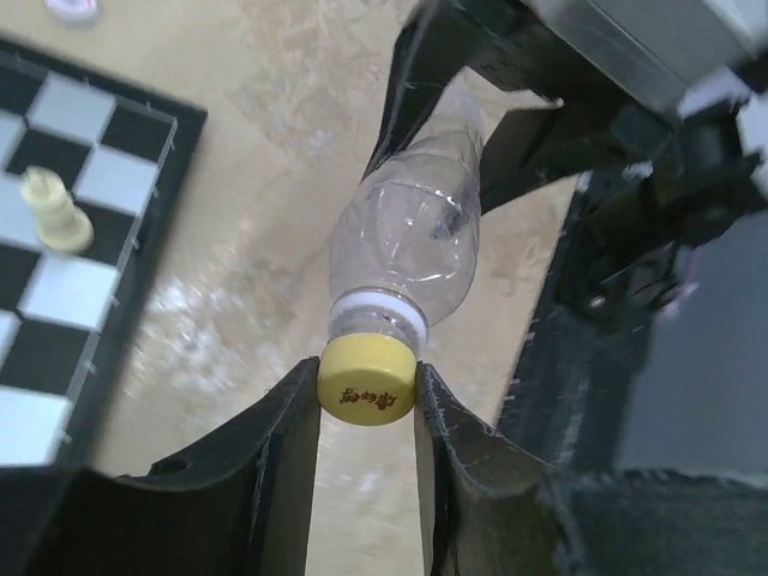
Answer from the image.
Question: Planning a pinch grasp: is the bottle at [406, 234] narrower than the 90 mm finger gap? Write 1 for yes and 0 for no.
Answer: 1

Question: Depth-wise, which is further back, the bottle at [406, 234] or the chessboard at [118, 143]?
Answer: the chessboard

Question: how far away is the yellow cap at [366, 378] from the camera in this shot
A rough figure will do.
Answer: about 124 mm

